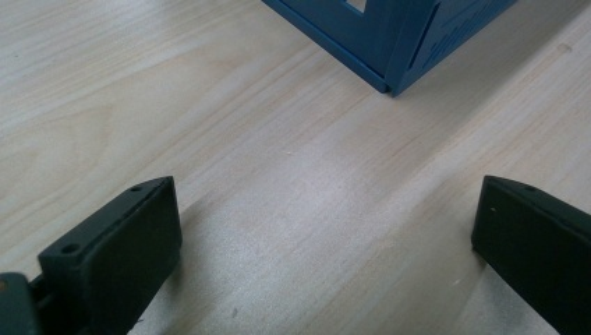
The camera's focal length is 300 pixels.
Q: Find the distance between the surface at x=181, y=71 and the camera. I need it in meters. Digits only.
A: 0.131
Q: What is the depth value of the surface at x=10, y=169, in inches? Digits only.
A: 4.3
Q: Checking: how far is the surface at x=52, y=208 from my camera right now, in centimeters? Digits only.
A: 10.4
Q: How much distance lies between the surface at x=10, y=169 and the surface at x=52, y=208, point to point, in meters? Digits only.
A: 0.025
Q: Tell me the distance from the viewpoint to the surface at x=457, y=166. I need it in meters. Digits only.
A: 0.111
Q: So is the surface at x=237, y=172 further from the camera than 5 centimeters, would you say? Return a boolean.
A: true
